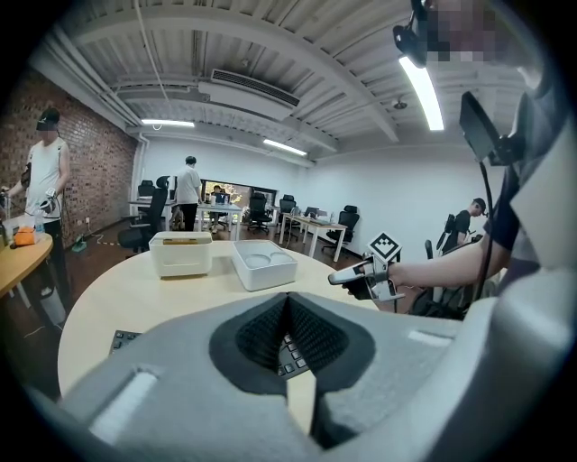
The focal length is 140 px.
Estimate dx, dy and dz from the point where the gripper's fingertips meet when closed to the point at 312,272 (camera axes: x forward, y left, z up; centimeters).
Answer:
(49.0, -10.4, -14.7)

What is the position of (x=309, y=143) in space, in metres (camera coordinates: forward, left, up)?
(3.896, -0.694, 2.674)

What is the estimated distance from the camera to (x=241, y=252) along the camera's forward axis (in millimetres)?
589

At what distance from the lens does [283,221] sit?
3.026 meters

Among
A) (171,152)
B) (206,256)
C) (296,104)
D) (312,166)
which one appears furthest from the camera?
(312,166)

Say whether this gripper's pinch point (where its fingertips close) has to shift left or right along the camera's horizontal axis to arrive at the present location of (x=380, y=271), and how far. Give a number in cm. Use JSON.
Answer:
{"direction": "right", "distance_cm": 19.3}

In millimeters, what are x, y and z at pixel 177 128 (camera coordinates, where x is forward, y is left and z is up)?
(2373, 2752, 2485)

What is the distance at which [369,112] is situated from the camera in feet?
4.957

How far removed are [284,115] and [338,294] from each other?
9.336 feet

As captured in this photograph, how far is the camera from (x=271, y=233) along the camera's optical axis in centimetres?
392.9

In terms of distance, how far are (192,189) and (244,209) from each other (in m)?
2.449

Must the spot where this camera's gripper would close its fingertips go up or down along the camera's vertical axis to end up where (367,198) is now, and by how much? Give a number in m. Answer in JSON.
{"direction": "up", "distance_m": 0.723}

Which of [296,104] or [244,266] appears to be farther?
[296,104]

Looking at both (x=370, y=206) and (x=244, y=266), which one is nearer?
(x=244, y=266)

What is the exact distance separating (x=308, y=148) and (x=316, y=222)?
333.3cm

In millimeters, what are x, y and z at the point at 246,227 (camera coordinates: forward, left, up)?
(4064, 1258, 12)

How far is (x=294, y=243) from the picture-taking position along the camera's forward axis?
334.0 cm

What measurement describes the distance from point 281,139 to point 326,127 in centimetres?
166.2

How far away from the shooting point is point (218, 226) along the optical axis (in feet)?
12.208

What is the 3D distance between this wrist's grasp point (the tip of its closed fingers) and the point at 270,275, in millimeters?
345

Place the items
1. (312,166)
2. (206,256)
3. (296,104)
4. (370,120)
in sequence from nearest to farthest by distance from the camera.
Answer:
1. (206,256)
2. (296,104)
3. (370,120)
4. (312,166)

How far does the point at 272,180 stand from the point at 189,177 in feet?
10.132

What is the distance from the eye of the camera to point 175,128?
2.350 m

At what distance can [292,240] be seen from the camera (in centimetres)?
348.7

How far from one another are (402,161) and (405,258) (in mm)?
1895

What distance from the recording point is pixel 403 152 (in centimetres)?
202.6

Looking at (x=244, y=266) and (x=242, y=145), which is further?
(x=242, y=145)
